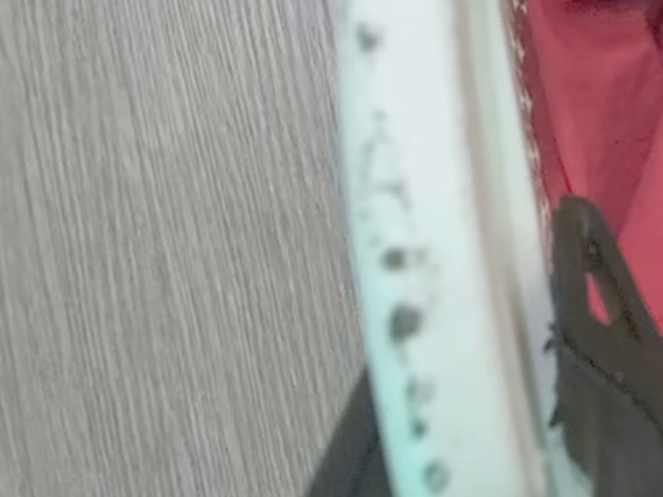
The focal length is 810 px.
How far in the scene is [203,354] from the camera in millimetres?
324

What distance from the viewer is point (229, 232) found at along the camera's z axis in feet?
1.047

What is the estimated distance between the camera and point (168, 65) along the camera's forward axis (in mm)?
320

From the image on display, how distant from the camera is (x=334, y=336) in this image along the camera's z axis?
12.31 inches

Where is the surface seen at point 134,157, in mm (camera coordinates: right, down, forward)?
(-72, -36, 325)

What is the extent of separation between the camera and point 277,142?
31.3cm

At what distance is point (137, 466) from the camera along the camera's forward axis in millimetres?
332

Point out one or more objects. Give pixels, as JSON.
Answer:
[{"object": "handle", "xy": [417, 178]}]

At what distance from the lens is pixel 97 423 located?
334 millimetres

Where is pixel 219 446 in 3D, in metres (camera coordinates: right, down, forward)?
(-0.038, 0.070, 0.325)

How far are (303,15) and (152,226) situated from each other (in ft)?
0.316

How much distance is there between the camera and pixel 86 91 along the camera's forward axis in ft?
1.074

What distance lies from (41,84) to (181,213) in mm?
73
